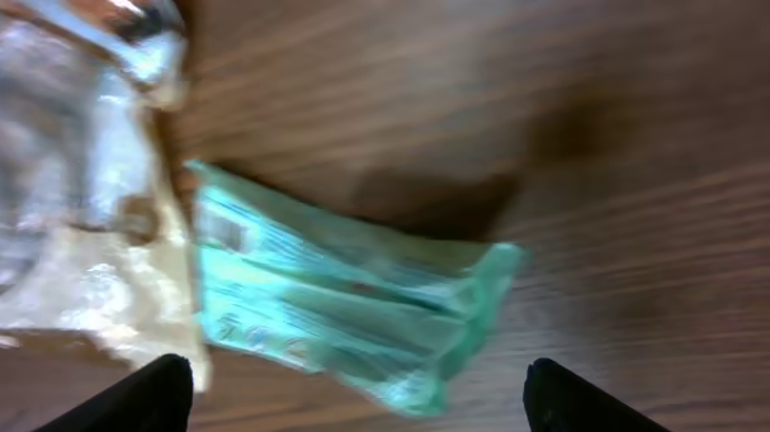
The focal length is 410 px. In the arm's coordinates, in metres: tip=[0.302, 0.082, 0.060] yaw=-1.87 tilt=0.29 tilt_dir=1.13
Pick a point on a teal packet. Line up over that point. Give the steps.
Teal packet: at (359, 302)
Spot straight below the gripper: (400, 284)
Error right in the image ≈ -0.014 m
Error up in the image ≈ -0.009 m
Image right, in the arm's axes = (cos(yaw), sin(yaw)) = (cos(-1.87), sin(-1.87)) = (-0.295, -0.956)
Image up, in the arm's axes = (-sin(yaw), cos(yaw)) = (0.956, -0.295)
Move = error right · image right + error up · image up = -0.014 · (-0.295, -0.956) + (-0.009) · (0.956, -0.295) = (-0.004, 0.016) m
New position = tip + move = (0.302, 0.082) + (-0.004, 0.016) = (0.298, 0.098) m
Distance to move = √((-0.004)² + 0.016²) = 0.016 m
Lined up before moving (within 0.02 m)? 0.016 < 0.02, so yes
